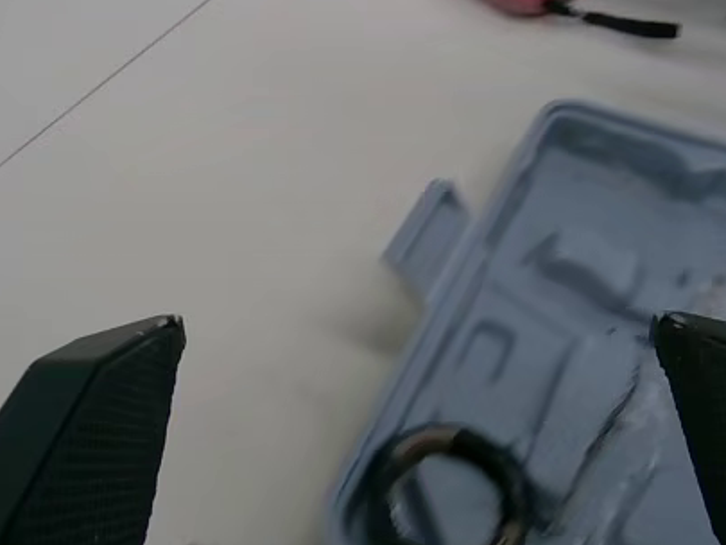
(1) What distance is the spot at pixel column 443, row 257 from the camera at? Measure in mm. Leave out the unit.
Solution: 236
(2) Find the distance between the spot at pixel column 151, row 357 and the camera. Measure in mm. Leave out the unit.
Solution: 89
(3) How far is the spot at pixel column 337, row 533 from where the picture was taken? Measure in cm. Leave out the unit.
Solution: 18
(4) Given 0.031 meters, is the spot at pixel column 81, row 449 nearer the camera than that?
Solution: No
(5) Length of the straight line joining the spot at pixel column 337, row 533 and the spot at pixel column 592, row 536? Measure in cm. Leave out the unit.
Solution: 6
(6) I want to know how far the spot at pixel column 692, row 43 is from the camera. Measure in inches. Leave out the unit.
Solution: 13
